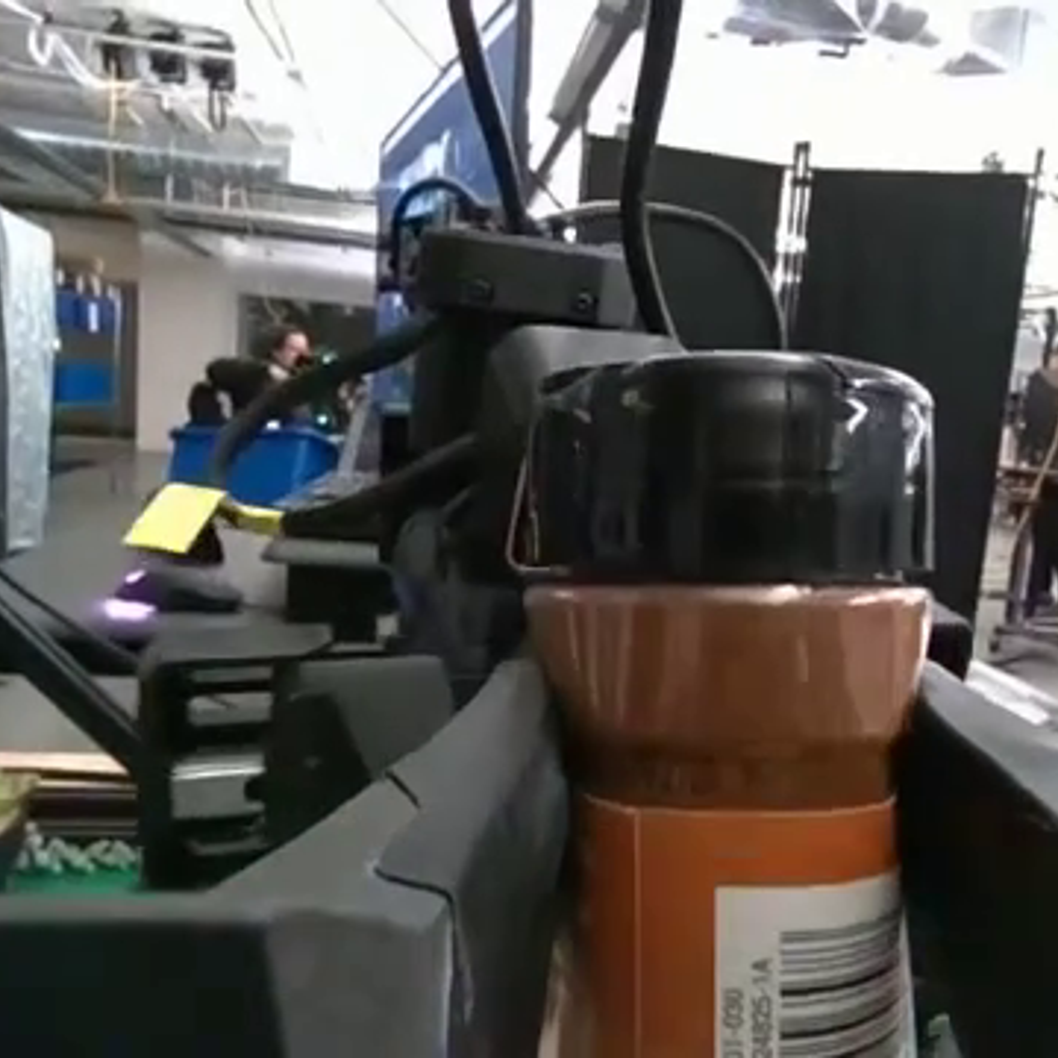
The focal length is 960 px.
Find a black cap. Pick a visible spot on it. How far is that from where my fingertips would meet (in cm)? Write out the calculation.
Where the fingertips would meet: at (728, 697), depth: about 10.9 cm
Black cap: at (727, 465), depth: about 8.8 cm
Forward = object depth - fingertip depth = 8.8 - 10.9 = -2.1 cm
Right of the fingertips: about -0.2 cm
Down from the fingertips: about -2.5 cm
Straight-line distance = sqrt(forward^2 + right^2 + down^2) = sqrt((-2.1)^2 + (-0.2)^2 + (-2.5)^2) = 3.3 cm
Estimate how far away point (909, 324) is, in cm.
215.8
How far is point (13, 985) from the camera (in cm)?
3.6
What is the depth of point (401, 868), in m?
0.062
